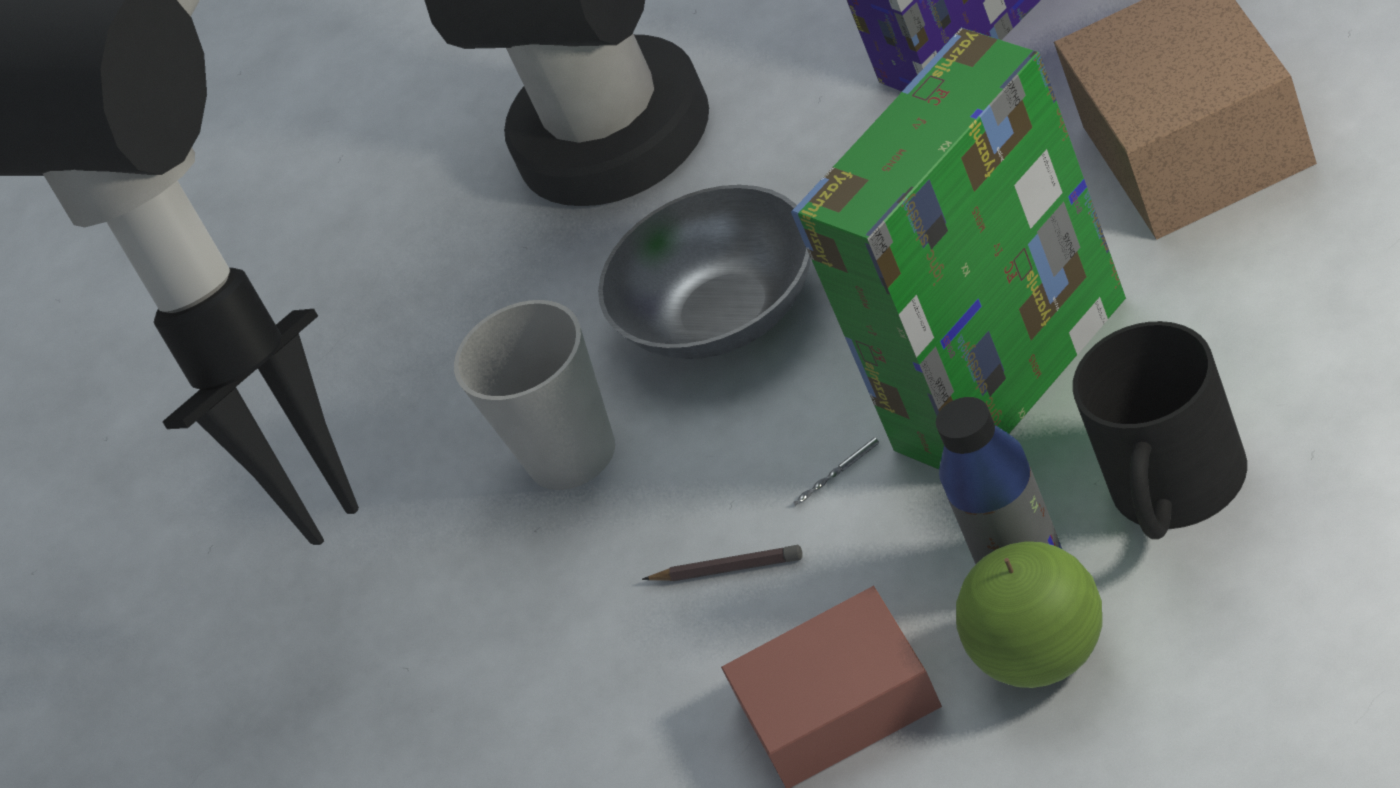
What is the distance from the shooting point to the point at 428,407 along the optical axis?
2393 mm

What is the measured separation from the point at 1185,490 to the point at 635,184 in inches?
20.19

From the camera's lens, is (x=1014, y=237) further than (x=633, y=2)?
No

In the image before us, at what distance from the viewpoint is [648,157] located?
244.9 cm

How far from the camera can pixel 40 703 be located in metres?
2.323

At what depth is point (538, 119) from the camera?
249.8 cm

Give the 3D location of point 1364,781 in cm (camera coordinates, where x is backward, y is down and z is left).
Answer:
(-196.0, 20.1, -34.5)

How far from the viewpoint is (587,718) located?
2167 millimetres

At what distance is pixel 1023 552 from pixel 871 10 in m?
0.489

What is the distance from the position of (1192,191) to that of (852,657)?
1.261ft

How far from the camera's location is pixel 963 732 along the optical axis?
2.069m

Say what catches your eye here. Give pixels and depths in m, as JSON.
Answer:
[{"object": "box", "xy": [831, 687], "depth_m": 2.078}]

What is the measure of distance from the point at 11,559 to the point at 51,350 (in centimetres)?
19.0

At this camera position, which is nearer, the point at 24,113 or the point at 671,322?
the point at 24,113

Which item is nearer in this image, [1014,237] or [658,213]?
[1014,237]

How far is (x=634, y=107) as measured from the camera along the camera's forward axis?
2.462 metres

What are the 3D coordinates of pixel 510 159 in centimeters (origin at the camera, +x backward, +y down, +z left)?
(-253.5, -15.8, 12.7)

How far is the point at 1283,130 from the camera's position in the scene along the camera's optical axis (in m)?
2.256
